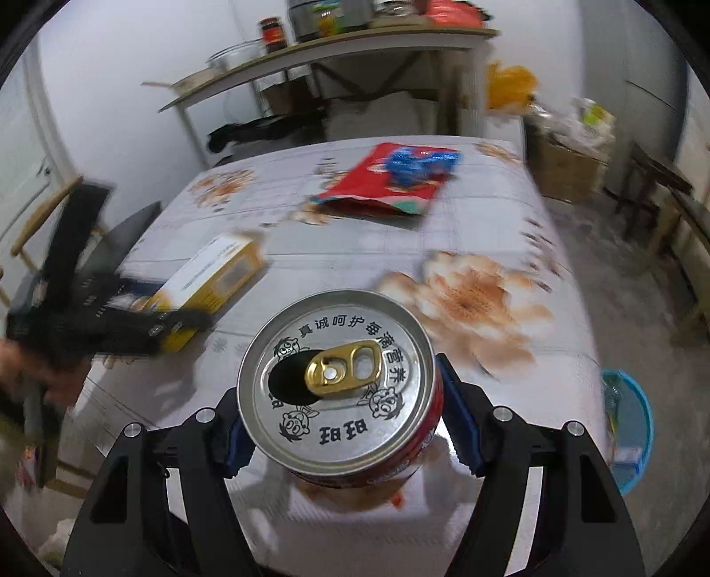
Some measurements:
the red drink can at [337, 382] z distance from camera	8.0 cm.
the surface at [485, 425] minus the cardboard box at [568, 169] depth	-81.2 cm.
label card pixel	No label card in this image.
